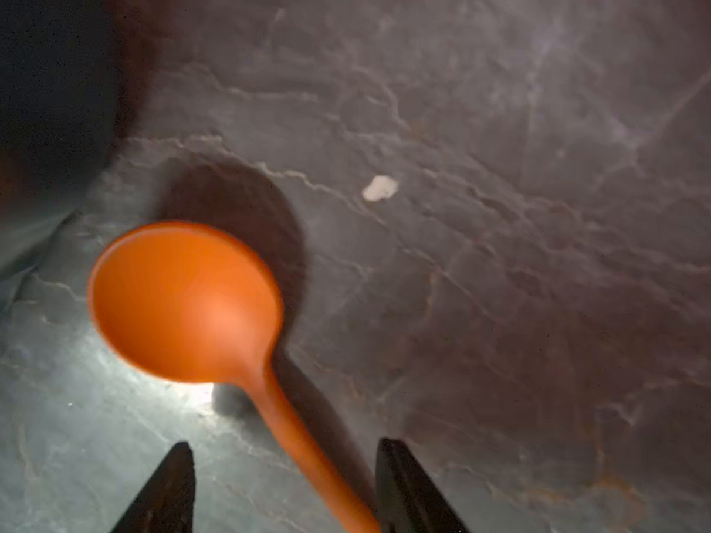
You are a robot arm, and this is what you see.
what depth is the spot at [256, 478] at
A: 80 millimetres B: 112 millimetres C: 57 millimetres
B
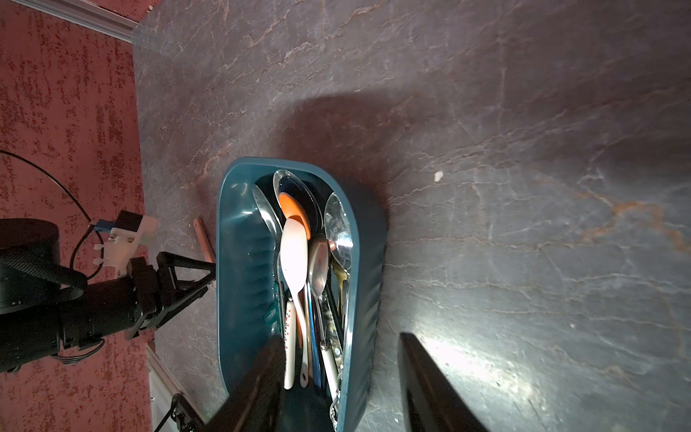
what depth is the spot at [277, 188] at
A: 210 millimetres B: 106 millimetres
A
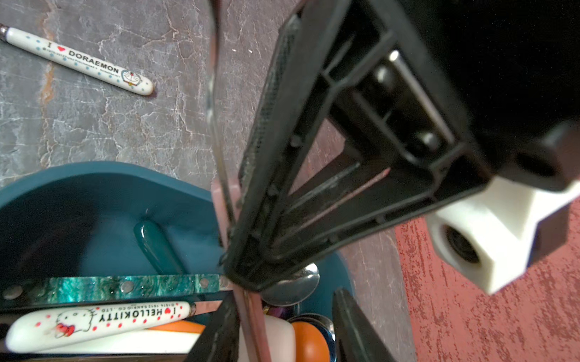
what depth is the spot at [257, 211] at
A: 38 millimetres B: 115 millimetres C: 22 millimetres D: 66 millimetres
D
